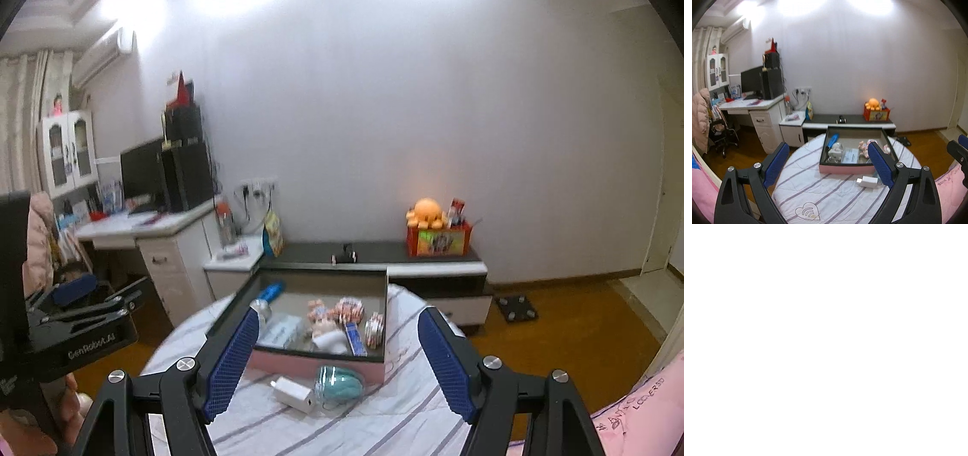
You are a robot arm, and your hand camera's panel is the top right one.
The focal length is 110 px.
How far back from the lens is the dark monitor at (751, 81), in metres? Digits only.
1.233
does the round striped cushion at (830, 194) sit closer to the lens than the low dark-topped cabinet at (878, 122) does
Yes.
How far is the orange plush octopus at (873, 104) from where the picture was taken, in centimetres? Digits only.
123.1
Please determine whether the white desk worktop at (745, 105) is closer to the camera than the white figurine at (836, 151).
No.
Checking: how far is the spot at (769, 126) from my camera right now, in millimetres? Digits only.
1066
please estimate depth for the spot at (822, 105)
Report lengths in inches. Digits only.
59.0
